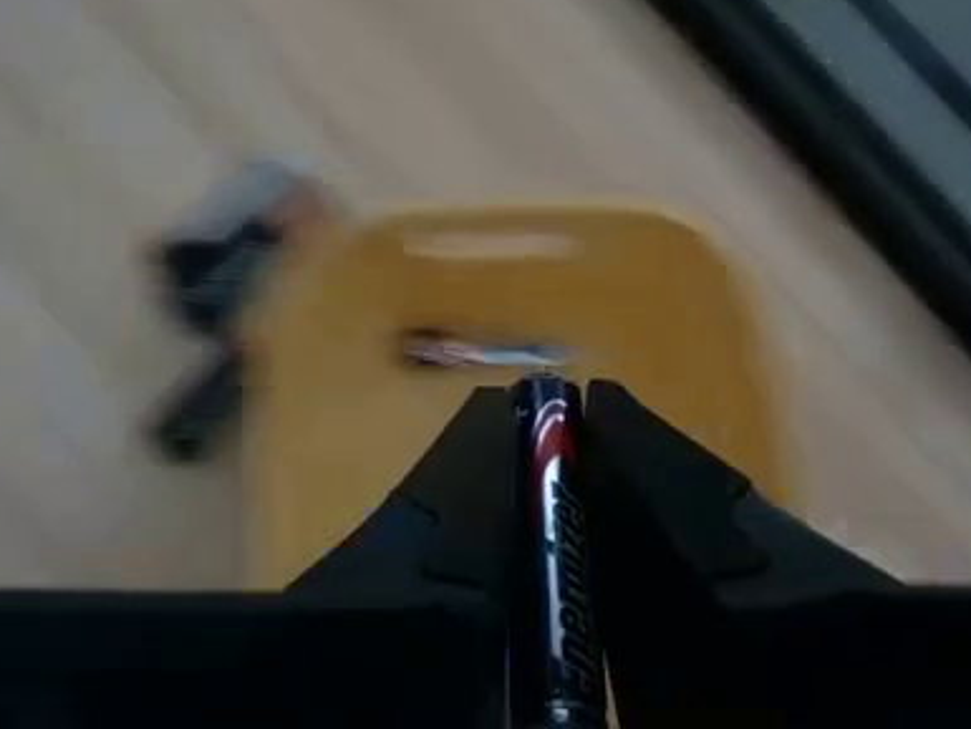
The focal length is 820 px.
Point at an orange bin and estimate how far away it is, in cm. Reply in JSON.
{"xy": [591, 278], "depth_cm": 18.7}
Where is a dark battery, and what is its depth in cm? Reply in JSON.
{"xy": [558, 667], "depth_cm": 6.9}
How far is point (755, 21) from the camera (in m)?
0.247
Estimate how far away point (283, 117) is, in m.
0.221
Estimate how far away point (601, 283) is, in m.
0.190
